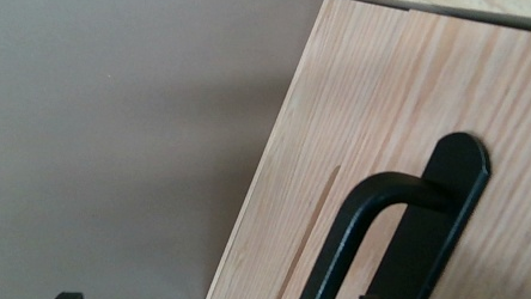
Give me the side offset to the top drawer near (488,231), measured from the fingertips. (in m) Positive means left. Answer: -0.082
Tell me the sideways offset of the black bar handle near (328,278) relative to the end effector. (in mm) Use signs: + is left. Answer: -36
